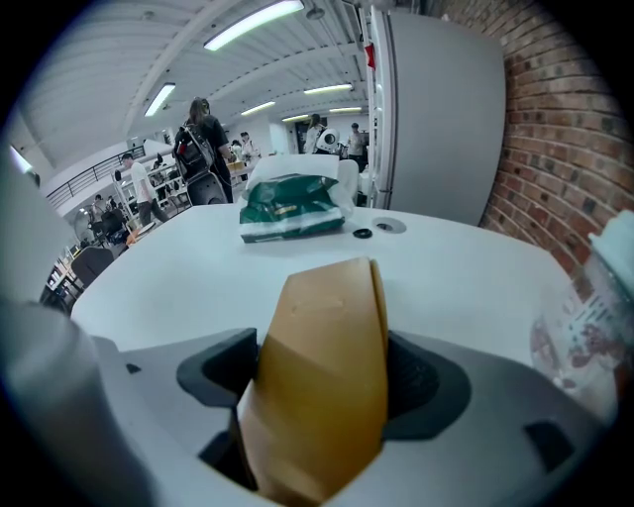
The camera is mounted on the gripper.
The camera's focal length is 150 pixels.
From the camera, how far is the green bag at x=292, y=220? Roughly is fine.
About 21 cm.
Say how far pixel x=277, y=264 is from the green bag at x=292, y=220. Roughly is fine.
About 7 cm.
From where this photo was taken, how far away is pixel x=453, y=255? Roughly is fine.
About 17 cm.
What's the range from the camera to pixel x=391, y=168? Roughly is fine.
About 56 cm.
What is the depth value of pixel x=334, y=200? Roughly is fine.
About 22 cm.
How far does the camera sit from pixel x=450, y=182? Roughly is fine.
About 49 cm.
